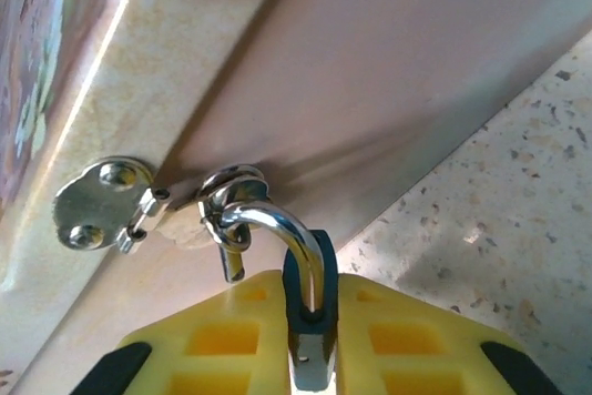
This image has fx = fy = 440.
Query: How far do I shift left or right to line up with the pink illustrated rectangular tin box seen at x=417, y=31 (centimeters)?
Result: 1.6 centimeters right.
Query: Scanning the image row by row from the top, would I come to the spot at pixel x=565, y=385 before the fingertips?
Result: No.
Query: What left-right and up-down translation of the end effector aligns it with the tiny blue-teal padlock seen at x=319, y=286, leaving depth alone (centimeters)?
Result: 0.1 centimeters right; 1.4 centimeters up.
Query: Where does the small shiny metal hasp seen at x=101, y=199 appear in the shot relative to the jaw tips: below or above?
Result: Above.
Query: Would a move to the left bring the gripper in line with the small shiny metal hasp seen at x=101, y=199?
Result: Yes.
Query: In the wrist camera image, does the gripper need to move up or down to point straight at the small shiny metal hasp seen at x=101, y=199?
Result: Up.
